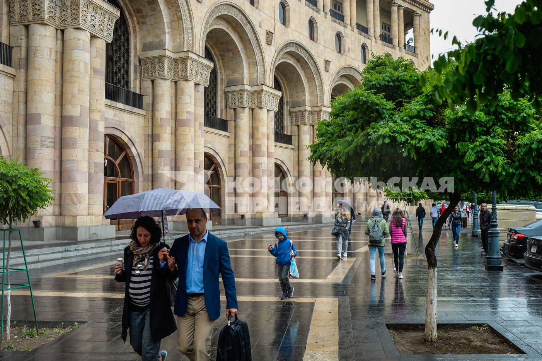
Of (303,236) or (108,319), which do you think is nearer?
(108,319)

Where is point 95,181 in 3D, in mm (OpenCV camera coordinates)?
(-6697, 57, 18020)

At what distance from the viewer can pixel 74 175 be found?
55.7 feet

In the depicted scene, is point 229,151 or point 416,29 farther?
point 416,29

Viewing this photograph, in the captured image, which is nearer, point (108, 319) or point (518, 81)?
point (518, 81)

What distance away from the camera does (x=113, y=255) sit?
15.6 meters

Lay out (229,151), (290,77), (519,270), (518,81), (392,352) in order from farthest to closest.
(290,77), (229,151), (519,270), (392,352), (518,81)

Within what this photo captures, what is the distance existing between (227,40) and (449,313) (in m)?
25.2

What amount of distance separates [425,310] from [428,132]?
2.51 meters

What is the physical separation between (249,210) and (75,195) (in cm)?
1402

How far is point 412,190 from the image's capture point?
860 cm

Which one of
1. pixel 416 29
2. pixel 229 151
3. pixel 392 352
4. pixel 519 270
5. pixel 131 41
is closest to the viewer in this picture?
pixel 392 352

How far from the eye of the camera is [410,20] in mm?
50705

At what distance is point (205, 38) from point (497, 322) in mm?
23364

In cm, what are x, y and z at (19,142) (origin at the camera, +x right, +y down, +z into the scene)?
(-883, -131, 1682)

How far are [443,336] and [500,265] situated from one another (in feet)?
22.9

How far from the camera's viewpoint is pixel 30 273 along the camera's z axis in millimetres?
11623

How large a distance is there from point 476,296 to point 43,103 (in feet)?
50.0

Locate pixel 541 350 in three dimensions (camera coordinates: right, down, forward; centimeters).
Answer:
(326, 205, 519)

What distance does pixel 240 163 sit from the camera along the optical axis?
29.8 meters

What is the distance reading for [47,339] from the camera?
6.07 m

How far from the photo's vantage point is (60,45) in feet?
57.7

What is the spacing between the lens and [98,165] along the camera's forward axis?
18.2 m
